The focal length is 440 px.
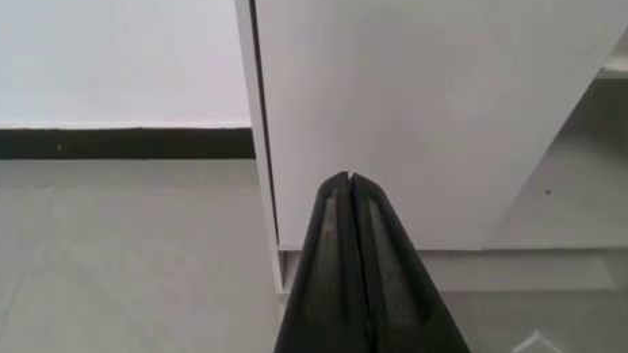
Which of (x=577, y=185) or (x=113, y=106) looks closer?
(x=577, y=185)

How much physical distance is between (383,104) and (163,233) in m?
0.50

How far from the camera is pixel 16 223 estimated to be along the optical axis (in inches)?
29.03

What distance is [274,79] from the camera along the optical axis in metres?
0.36

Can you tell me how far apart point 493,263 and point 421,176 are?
0.33 meters

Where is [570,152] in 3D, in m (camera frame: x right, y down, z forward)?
(0.383, -0.036, 0.665)

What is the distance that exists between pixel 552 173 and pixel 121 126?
0.70 m

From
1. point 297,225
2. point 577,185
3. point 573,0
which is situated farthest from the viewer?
point 577,185

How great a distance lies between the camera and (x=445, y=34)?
0.33 meters

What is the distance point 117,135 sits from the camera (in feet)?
2.56

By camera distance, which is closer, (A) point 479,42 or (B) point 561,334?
(A) point 479,42

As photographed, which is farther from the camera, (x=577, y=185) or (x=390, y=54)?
(x=577, y=185)

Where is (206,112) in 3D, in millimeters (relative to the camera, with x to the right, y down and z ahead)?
(-185, -107, 758)

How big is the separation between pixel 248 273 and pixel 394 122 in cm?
40.4

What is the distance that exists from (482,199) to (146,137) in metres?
0.58

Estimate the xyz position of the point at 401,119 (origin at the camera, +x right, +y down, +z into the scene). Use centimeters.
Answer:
(7.5, -4.9, 39.3)

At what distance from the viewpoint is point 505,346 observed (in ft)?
2.11

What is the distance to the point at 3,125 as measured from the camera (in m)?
0.76

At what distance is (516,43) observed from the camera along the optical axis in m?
0.34

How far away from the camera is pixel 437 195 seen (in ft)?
1.56

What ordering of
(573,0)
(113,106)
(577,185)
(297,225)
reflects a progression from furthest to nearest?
1. (113,106)
2. (577,185)
3. (297,225)
4. (573,0)

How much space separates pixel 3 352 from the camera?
61.3 cm

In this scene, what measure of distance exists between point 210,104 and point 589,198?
1.942 ft
